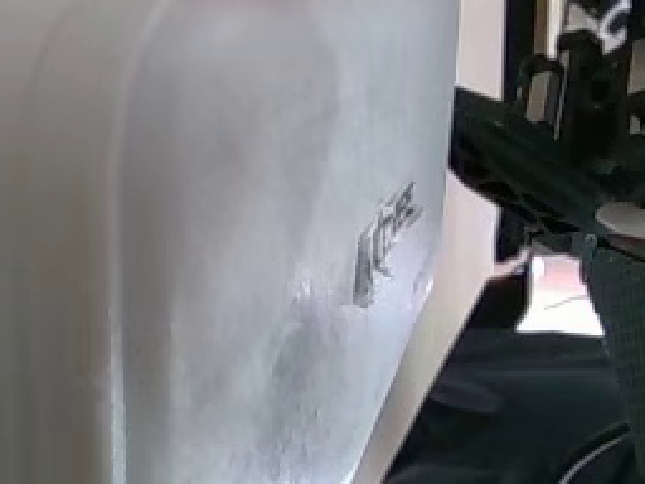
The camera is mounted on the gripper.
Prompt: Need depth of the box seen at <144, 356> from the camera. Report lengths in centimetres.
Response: Maybe 7.2 centimetres.

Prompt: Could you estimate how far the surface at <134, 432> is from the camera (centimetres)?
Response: I'd say 7.3 centimetres.

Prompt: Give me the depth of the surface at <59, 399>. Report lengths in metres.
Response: I'd say 0.071 metres.

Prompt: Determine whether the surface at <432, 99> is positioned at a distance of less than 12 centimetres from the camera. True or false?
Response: false

